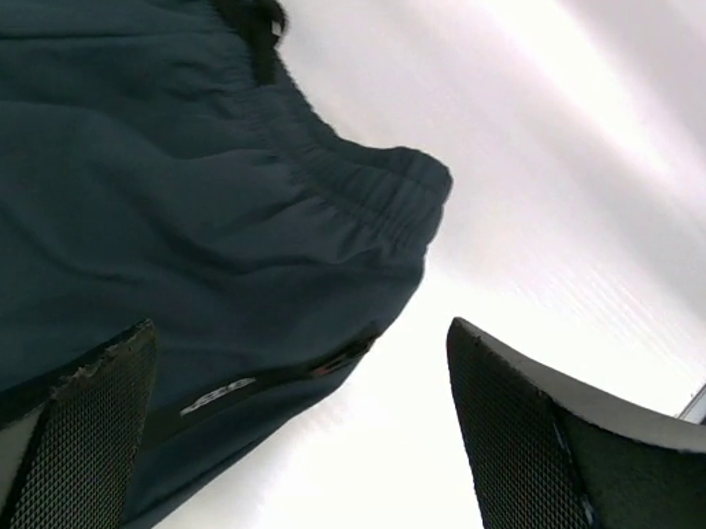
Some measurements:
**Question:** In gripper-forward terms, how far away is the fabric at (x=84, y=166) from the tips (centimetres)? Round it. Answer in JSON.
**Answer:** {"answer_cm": 11}

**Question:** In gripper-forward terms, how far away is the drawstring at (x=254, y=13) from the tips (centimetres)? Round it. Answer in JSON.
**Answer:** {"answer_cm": 20}

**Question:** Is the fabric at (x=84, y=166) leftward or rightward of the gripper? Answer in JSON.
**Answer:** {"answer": "left"}

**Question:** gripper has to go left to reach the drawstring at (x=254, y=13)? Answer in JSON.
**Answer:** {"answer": true}

